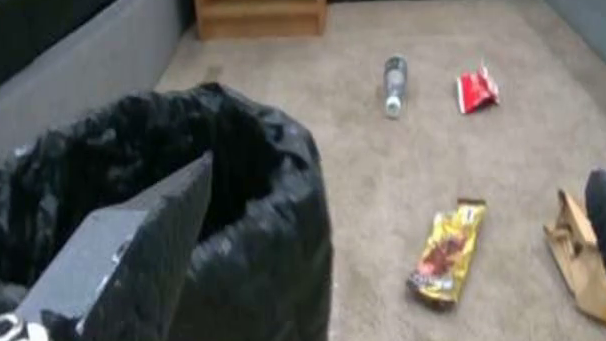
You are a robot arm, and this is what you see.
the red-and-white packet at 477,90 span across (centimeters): 8.7
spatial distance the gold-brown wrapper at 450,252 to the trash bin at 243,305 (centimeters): 46.2
